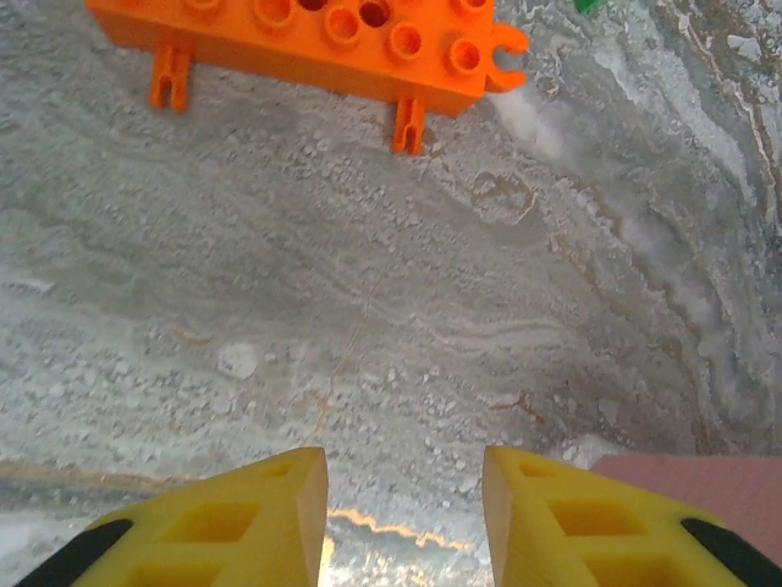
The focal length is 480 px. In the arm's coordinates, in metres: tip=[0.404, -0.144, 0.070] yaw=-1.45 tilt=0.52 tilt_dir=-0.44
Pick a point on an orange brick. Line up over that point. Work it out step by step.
Orange brick: at (319, 37)
Going straight down, the gripper lands at: (352, 409)
Offset right in the image ≈ -0.012 m
Offset up in the image ≈ 0.097 m
Image right, in the arm's axes = (cos(yaw), sin(yaw)) = (cos(-1.45), sin(-1.45)) = (0.121, -0.993)
Image up, in the arm's axes = (-sin(yaw), cos(yaw)) = (0.993, 0.121)
Move = offset right × image right + offset up × image up = -0.012 × (0.121, -0.993) + 0.097 × (0.993, 0.121) = (0.095, 0.024) m
New position = tip + move = (0.404, -0.144) + (0.095, 0.024) = (0.499, -0.120) m
Length of the move = √(0.095² + 0.024²) = 0.098 m
Already lined up (within 0.02 m)? 0.098 ≥ 0.02, so no
